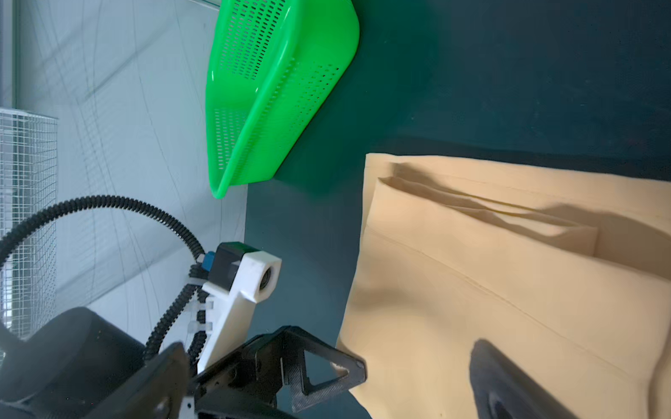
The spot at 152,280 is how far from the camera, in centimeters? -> Around 59.8 cm
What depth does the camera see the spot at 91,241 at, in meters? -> Around 0.527 m
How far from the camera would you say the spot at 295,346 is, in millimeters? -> Around 265 mm
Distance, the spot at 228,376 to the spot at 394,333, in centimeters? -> Around 12.7 cm
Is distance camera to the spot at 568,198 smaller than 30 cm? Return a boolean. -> True
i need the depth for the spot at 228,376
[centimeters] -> Around 20.8 cm
